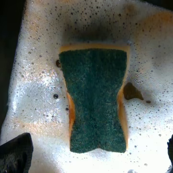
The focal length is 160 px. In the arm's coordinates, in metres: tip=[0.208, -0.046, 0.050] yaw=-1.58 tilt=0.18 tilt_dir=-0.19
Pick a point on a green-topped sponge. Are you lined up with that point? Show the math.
Green-topped sponge: pixel (95, 100)
Going straight down, the gripper lands at: (98, 117)
Error right in the picture ≈ -0.002 m
Error up in the picture ≈ 0.014 m
Picture right, in the arm's axes = (cos(yaw), sin(yaw)) = (cos(-1.58), sin(-1.58)) = (-0.009, -1.000)
Picture up, in the arm's axes = (-sin(yaw), cos(yaw)) = (1.000, -0.009)
Move = error right · picture right + error up · picture up = -0.002 · (-0.009, -1.000) + 0.014 · (1.000, -0.009) = (0.014, 0.002) m
New position = tip + move = (0.208, -0.046) + (0.014, 0.002) = (0.222, -0.044) m
Distance to move = √(0.014² + 0.002²) = 0.014 m
Lined up (within 0.02 m)? 0.014 < 0.02, so yes
